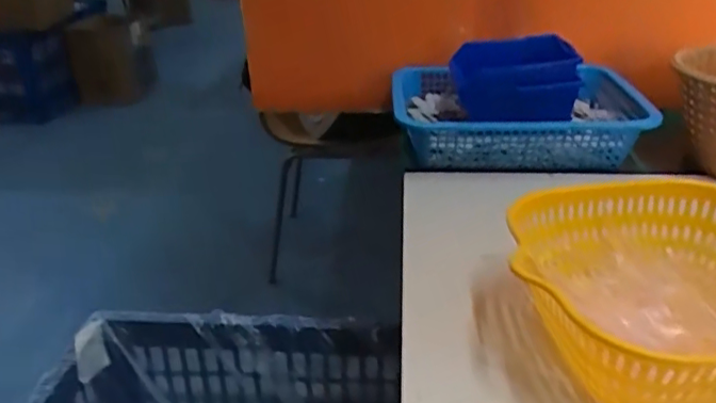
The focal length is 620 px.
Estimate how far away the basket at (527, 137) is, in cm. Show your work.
Edges: (394, 117), (663, 117)
Physical span ~ 32.9 cm
Span in the image = 663 - 394 = 269 px
Depth = focal length * physical span / span in the image = 620 * 32.9 / 269 = 75.8 cm
